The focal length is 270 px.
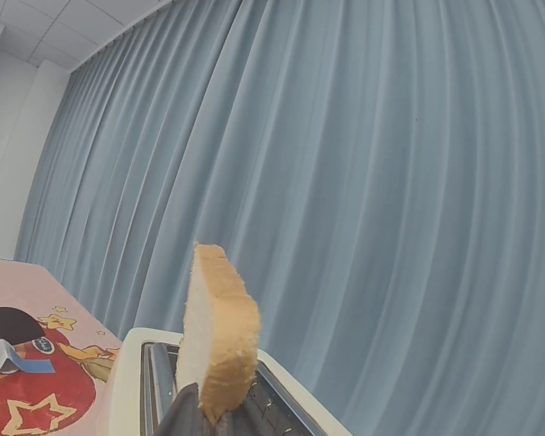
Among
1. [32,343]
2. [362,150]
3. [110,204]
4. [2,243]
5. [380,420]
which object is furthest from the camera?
[2,243]

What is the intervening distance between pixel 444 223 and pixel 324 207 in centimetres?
35.4

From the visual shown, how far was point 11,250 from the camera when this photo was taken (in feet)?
8.30

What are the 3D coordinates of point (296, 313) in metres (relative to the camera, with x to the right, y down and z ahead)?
(0.079, 0.293, 0.828)

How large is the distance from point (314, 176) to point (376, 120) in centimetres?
27.2

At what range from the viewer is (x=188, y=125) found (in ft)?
4.21

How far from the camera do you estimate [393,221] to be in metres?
0.78

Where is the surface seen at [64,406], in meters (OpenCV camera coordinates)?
(-0.240, 0.226, 0.220)

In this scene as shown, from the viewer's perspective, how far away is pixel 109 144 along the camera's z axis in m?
1.72

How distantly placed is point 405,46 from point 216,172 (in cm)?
86.6

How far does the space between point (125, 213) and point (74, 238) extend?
0.70m

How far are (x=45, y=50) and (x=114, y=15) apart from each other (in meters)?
1.47

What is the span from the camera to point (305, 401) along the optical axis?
161mm

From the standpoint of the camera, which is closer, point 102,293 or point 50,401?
point 50,401

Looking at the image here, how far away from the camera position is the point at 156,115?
58.40 inches

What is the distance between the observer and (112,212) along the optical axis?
146.4 centimetres

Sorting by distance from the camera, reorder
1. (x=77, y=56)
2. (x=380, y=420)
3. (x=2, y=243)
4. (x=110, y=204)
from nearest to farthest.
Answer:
(x=380, y=420) < (x=110, y=204) < (x=2, y=243) < (x=77, y=56)

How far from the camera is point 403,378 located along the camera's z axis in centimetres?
64.3

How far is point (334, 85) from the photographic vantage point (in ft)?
3.17

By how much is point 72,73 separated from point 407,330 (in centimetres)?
463.8

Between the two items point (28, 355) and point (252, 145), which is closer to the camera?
point (28, 355)

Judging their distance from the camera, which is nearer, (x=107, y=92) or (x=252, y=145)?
(x=252, y=145)

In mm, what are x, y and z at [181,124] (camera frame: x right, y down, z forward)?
(-451, -494, 1337)
